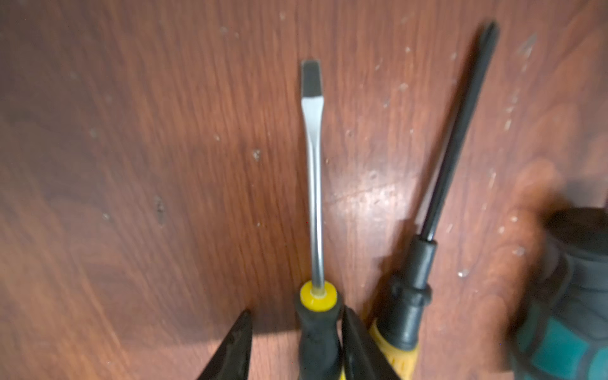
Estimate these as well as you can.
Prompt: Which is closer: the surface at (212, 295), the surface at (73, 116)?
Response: The surface at (73, 116)

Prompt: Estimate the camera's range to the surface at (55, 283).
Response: Approximately 8.4 cm

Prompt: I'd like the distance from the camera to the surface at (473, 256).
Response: Approximately 9.5 cm

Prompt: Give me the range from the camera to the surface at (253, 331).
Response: Approximately 10.0 cm

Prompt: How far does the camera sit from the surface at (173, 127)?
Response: Approximately 6.8 cm

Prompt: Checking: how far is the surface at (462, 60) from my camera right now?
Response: Approximately 6.7 cm

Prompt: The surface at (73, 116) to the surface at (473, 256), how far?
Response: Approximately 15.7 cm

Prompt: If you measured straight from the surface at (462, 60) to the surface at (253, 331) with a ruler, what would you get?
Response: Approximately 12.9 cm

